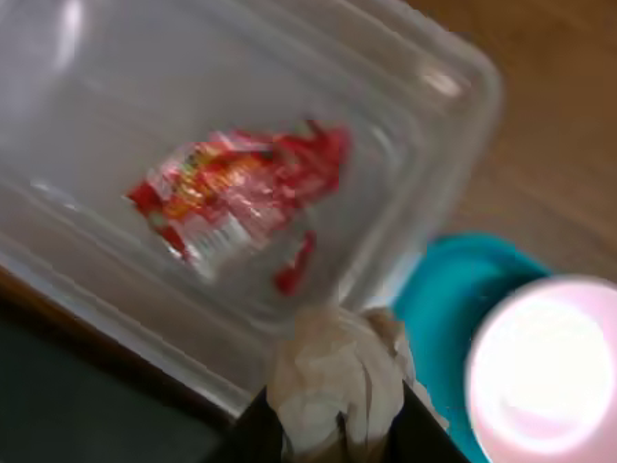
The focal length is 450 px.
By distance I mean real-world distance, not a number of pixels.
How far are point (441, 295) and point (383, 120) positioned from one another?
0.119m

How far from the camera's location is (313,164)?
0.280m

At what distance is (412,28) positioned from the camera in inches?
11.57

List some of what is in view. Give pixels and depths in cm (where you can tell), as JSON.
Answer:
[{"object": "clear tub", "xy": [456, 90]}, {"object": "crumpled white tissue", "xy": [339, 378], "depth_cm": 6.9}, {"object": "red wrapper", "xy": [244, 194], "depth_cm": 27.5}]

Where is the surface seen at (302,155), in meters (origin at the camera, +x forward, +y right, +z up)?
(0.281, -0.003, 0.048)

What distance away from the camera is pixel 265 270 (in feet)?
0.935

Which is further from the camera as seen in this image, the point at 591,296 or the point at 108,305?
the point at 108,305

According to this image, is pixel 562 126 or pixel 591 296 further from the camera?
pixel 562 126

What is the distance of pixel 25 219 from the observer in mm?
300

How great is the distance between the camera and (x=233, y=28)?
305 mm

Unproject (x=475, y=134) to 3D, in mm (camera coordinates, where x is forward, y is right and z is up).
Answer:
(286, 110, 63)

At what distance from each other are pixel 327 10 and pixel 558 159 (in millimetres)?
181

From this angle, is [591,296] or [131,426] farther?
[131,426]

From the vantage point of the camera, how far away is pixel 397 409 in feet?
0.240

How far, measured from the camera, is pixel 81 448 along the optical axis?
28.3 cm

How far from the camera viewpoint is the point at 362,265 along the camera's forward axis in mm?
282

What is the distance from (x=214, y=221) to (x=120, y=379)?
0.116m

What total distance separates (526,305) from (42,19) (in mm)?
364
